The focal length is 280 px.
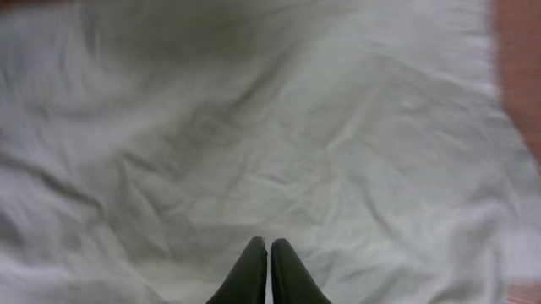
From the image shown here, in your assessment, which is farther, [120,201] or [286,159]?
[120,201]

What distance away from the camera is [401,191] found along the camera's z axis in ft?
0.670

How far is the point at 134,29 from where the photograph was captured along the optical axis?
237mm

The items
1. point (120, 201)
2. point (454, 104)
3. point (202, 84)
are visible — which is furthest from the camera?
point (120, 201)

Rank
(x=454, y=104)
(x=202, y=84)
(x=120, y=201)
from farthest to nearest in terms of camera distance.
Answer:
1. (x=120, y=201)
2. (x=202, y=84)
3. (x=454, y=104)

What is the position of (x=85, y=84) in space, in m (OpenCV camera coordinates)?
(-0.168, -0.062, 0.251)

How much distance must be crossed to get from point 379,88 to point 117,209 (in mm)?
250

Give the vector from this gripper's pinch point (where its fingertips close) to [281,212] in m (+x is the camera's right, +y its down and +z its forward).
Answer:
(0.011, 0.015, 0.129)

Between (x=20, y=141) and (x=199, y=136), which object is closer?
(x=199, y=136)

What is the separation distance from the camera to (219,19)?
221 millimetres

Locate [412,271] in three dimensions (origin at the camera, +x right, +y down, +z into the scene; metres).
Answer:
(0.110, 0.092, 0.207)

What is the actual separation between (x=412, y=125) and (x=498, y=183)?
0.071 m

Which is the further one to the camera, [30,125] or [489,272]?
[30,125]

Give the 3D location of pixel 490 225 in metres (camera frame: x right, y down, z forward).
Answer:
(0.159, 0.054, 0.194)

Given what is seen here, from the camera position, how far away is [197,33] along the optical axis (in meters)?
0.226

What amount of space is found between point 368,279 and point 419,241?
0.050 meters

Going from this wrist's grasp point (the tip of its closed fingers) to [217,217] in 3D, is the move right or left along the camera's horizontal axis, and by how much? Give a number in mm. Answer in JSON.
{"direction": "left", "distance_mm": 43}

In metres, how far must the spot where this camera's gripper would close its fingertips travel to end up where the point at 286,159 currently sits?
0.129

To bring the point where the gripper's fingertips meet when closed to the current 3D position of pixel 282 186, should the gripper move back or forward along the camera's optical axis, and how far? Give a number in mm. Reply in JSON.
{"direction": "forward", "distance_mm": 127}

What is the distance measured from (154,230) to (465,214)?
0.254 metres

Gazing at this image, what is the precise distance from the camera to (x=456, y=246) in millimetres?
200

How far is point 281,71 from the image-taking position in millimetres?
215

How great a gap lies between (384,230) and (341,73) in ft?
0.405

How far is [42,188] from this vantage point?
0.270 metres

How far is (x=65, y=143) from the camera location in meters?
0.261

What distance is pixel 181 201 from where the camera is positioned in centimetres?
24.1

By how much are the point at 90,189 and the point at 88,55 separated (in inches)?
4.91
